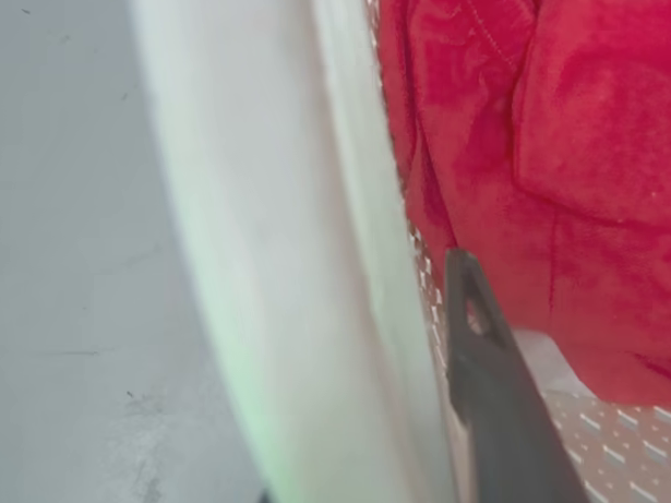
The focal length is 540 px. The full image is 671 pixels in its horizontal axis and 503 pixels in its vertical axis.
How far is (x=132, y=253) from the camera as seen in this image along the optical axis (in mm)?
257

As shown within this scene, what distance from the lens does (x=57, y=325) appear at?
0.265 metres

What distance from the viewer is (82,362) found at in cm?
26.4

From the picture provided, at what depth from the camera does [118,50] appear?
9.62 inches

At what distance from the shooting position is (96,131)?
0.252m

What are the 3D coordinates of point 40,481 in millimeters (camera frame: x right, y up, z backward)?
(-133, -106, -272)

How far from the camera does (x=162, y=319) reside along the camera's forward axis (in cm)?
25.5

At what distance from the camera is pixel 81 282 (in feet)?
0.860

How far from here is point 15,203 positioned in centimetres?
26.2

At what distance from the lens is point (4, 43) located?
251 mm

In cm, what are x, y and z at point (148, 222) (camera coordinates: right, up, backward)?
(-8.1, 1.3, -25.4)

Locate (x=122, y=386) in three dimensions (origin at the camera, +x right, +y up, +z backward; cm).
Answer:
(-9.4, -6.0, -26.2)
